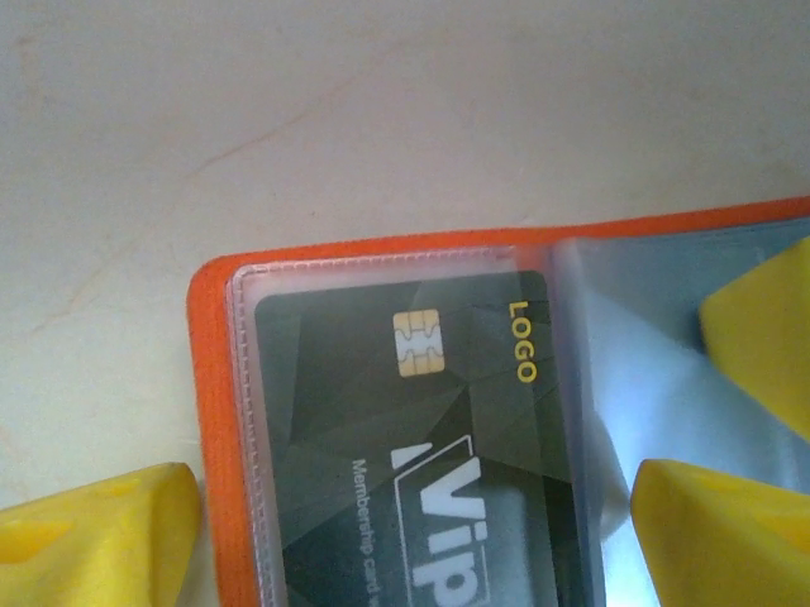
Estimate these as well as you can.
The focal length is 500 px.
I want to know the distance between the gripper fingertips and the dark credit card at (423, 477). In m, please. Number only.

0.008

